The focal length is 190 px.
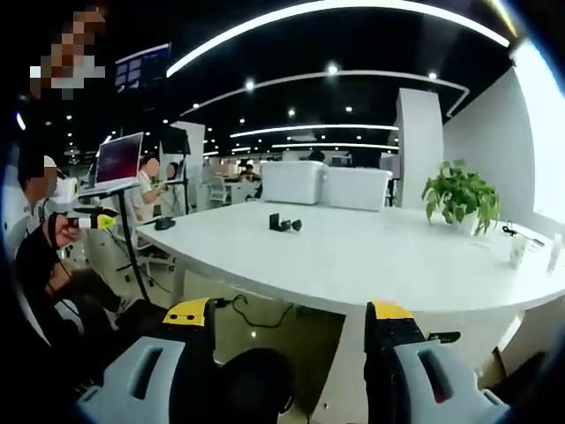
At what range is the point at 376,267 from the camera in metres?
0.36

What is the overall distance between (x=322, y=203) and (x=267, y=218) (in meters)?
0.59

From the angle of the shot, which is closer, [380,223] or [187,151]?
[380,223]

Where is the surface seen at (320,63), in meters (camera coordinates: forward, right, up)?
(2.289, 0.482, 2.457)

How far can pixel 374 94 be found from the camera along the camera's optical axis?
3149mm

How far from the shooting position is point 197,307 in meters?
0.09

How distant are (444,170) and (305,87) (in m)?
3.67

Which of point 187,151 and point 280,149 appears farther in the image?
point 280,149

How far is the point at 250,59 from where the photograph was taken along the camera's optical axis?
223.3 cm

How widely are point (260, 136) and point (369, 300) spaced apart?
219.95 inches

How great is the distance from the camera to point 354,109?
4.01 metres

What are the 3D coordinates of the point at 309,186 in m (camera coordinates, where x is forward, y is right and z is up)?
(1.147, 0.117, 0.162)

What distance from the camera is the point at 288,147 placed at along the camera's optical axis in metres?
5.19

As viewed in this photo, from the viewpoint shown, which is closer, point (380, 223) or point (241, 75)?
point (380, 223)

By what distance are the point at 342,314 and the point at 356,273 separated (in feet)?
0.34

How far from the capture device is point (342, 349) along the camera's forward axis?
0.26m

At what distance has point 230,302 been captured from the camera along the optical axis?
4.262 feet
